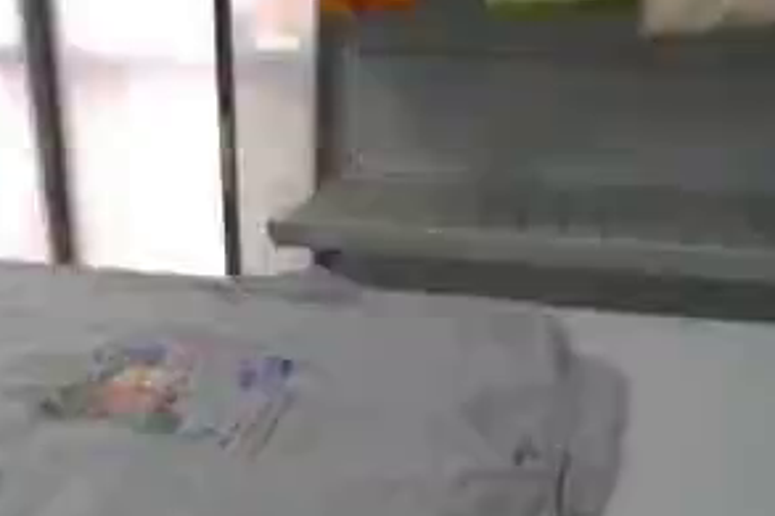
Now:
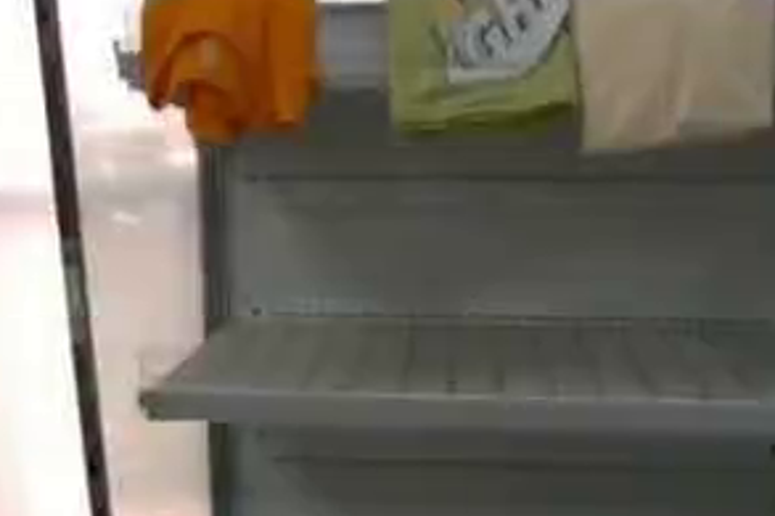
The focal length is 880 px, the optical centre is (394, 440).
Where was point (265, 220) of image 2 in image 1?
[373, 89]
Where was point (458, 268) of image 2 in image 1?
[536, 138]
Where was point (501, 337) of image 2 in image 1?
[568, 198]
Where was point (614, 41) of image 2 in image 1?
out of view
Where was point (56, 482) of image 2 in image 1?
hidden
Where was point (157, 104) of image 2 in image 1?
out of view
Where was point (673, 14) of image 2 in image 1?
out of view
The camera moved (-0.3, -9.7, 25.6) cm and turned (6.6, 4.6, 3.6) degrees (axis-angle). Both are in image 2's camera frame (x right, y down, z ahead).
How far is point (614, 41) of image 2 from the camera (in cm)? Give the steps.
In image 1: out of view, so can't triangulate
Depth ≈ 86.1 cm
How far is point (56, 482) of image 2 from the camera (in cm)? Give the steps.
In image 1: hidden, so can't triangulate
Depth ≈ 175.6 cm
